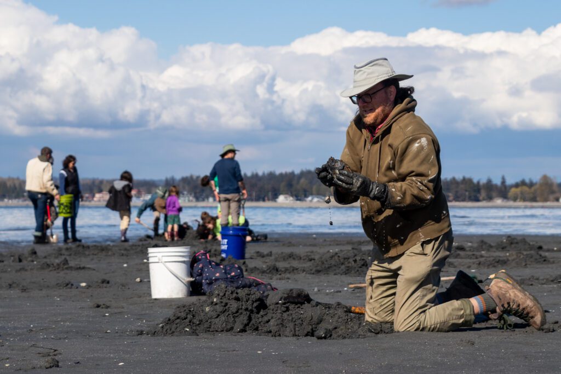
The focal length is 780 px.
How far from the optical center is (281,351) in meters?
5.45

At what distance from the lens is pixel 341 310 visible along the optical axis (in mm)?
6730

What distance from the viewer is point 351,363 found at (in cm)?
491

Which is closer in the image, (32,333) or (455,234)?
(32,333)

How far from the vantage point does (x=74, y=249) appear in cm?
1677

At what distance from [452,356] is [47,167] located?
1526 cm

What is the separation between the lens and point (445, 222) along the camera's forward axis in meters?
6.13

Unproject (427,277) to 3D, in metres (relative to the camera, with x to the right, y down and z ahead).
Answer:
(1.14, 0.70, 6.04)

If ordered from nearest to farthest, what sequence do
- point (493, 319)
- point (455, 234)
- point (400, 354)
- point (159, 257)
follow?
point (400, 354), point (493, 319), point (159, 257), point (455, 234)

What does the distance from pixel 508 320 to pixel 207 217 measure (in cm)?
1339

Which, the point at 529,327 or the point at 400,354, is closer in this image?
the point at 400,354

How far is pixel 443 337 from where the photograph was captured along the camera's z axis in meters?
5.82

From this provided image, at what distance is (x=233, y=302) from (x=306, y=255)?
8035 mm

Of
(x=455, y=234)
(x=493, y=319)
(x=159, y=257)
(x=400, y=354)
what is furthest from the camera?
(x=455, y=234)

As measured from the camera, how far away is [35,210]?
63.0ft

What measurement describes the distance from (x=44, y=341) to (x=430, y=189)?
10.6ft

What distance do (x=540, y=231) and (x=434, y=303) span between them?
20514 mm

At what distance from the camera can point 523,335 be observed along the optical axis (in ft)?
19.4

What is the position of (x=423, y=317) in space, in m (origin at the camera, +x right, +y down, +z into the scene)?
(1.10, 1.01, 6.02)

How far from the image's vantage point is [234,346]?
574cm

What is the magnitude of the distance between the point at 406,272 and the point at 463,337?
2.11 ft

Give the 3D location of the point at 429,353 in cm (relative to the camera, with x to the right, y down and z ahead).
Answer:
(98, 110, 518)

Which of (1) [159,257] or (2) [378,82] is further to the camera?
(1) [159,257]
